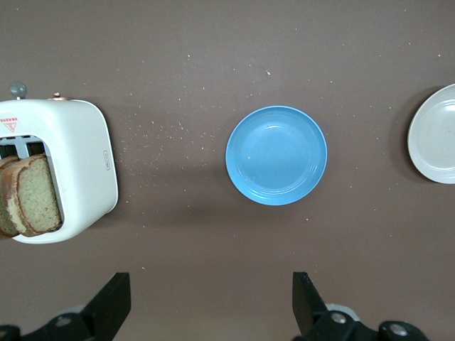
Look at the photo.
Identify the one closer to the camera: the blue plate or the toaster.
Answer:
The toaster.
Give me the width of the blue plate, please.
Answer:
196 mm.
